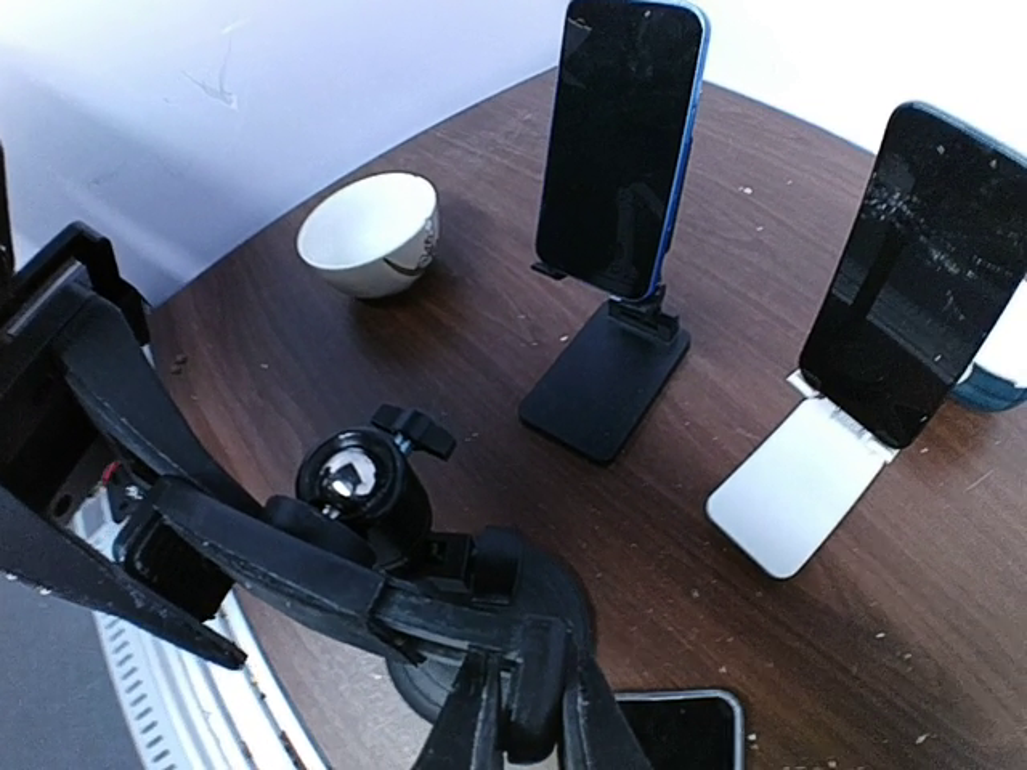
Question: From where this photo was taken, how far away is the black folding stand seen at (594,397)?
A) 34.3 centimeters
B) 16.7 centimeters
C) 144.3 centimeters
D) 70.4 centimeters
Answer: A)

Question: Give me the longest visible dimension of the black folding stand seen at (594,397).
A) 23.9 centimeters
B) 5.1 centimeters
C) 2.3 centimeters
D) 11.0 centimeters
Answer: D)

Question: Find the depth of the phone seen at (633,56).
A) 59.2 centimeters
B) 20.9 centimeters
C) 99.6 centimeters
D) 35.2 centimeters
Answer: B)

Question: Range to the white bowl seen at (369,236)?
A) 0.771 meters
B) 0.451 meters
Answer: B)

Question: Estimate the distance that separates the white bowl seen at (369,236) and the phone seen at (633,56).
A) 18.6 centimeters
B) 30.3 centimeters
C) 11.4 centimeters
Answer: B)

